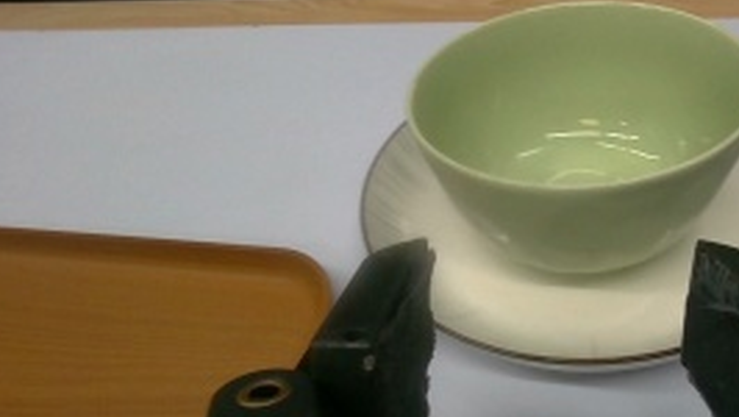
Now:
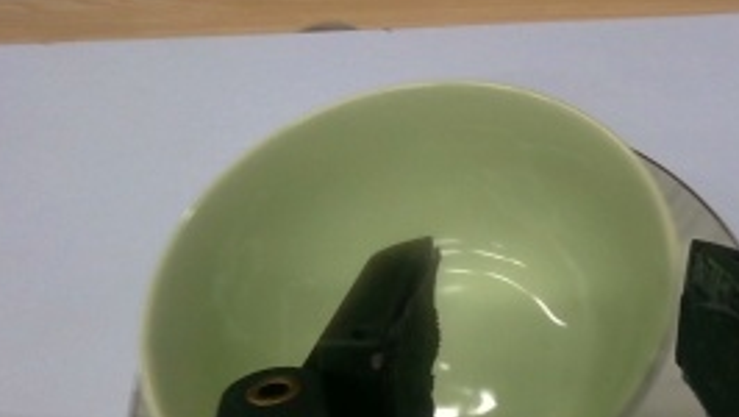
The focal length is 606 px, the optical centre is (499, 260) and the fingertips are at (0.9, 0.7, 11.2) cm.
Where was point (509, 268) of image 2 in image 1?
[630, 145]
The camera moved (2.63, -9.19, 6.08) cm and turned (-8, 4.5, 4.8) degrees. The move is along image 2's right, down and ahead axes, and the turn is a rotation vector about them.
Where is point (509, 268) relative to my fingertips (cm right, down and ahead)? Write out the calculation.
Same point in image 1: (630, 145)
Lens distortion: small
With the camera's turn undone = (630, 145) rotated by (8, -4.5, -4.8) degrees = (571, 48)
Shift in y = 48 - 268 = -220 px
Pixels from centre = 48 - 260 = -212 px
Depth = (focal length * move down - pixels from centre * move ahead) / shift = (606 * (-9.19) - (-212) * 6.08) / (-220) = (-5569.14 - (-1288.96)) / (-220) = -4280.18 / (-220) = 19.5 cm
Right of the camera = (x - centre x) * depth / focal length = (509 - 499) * 19.5 / 606 = 0.3 cm
Down from the camera = (y - centre y) * depth / focal length = (268 - 260) * 19.5 / 606 = 0.3 cm
From the fingertips = (right, down, depth) - fingertips = (0.3, 0.3, 19.5) - (0.9, 0.7, 11.2) = (-0.6, -0.4, 8.3) cm
Between the fingers? no
